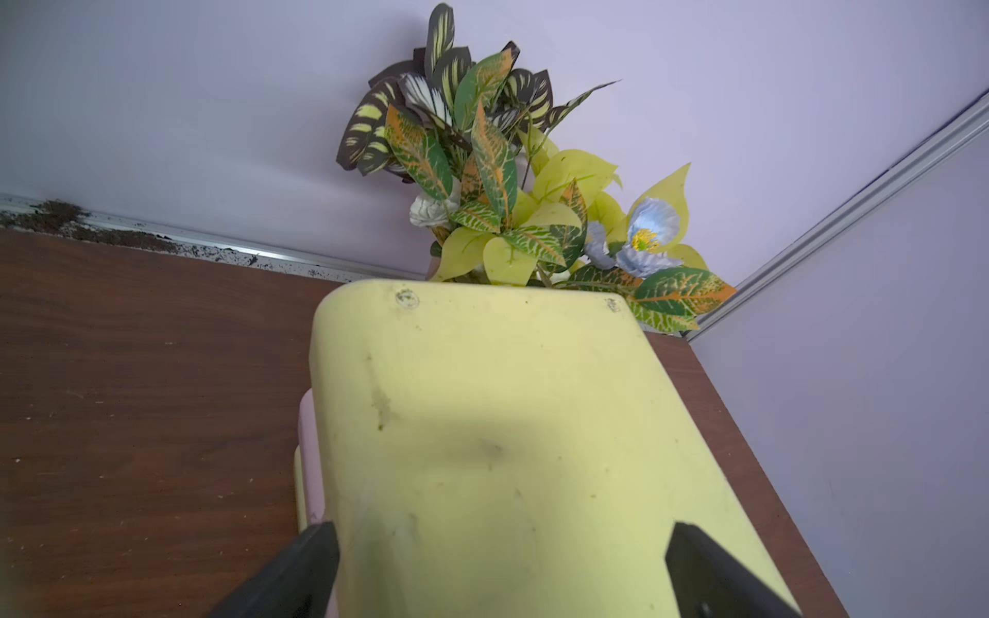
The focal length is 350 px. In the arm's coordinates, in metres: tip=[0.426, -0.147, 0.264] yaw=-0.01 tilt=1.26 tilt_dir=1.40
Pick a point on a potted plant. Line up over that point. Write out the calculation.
Potted plant: at (513, 176)
Going straight down, the gripper lands at: (466, 551)
Gap right in the picture ~ 0.007 m
Gap up in the picture ~ 0.194 m
Picture right, in the arm's axes = (cos(yaw), sin(yaw)) = (cos(-0.01), sin(-0.01)) = (1.000, -0.010)
Picture up, in the arm's axes = (-sin(yaw), cos(yaw)) = (0.010, 1.000)
Move = gap right * picture right + gap up * picture up = 0.007 * (1.000, -0.010) + 0.194 * (0.010, 1.000) = (0.009, 0.194) m
Goal = tip + move = (0.426, -0.147) + (0.009, 0.194) = (0.435, 0.047) m
Length of the move = sqrt(0.009**2 + 0.194**2) = 0.194 m
Lined up to begin with (within 0.02 m)? 0.194 >= 0.02, so no
